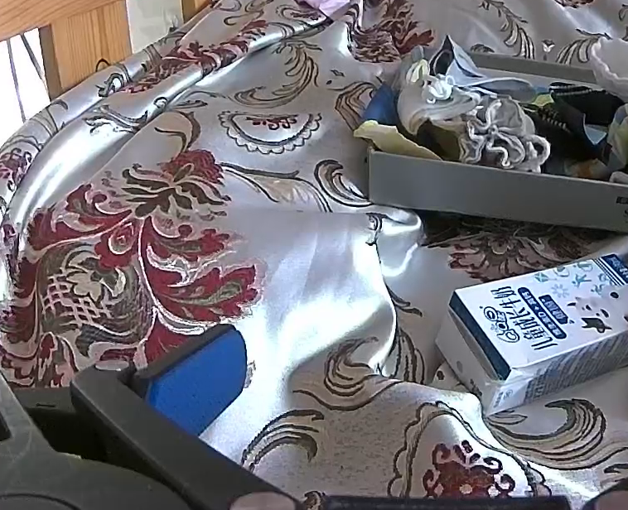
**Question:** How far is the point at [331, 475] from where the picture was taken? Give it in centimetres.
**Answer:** 23.1 cm.

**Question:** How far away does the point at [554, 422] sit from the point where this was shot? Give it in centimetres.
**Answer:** 25.3 cm.

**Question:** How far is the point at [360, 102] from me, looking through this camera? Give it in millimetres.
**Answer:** 475 mm.

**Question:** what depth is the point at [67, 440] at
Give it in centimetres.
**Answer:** 9.2 cm.

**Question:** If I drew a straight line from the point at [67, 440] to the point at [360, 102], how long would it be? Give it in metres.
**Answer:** 0.418 m.

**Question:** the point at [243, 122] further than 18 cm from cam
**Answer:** Yes.

